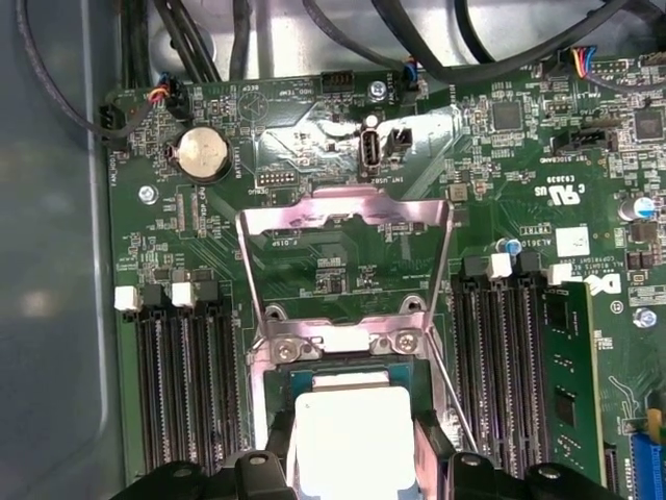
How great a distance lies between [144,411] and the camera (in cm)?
16.0

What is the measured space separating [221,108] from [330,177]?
53mm

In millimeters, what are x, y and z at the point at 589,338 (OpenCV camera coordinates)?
(84, 27, 132)

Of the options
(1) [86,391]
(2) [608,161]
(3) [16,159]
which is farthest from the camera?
(2) [608,161]

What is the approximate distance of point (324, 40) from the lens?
0.601ft

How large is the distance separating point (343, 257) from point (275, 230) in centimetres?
3.0

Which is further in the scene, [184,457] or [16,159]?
[184,457]

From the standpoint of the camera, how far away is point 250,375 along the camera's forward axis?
16.2 centimetres

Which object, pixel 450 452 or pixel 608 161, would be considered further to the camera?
pixel 608 161

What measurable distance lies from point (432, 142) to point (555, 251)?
0.067 meters

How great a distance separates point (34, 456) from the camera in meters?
0.120

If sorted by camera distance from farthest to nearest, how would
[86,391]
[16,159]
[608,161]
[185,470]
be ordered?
[608,161] → [86,391] → [16,159] → [185,470]

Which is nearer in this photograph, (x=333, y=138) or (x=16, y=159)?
(x=16, y=159)

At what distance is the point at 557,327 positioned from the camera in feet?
0.488

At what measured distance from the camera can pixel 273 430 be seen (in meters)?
0.133

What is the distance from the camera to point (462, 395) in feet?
0.531

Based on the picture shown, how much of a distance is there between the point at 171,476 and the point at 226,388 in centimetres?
6.7

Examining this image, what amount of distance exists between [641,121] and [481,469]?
0.508ft

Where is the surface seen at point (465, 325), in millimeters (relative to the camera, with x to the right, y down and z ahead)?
(53, 27, 162)

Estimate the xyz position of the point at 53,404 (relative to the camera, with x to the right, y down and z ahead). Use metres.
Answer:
(-0.088, 0.047, 0.129)

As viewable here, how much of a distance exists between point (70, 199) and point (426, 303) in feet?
0.451

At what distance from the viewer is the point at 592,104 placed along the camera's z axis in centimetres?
16.7

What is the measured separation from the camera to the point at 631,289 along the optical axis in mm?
166
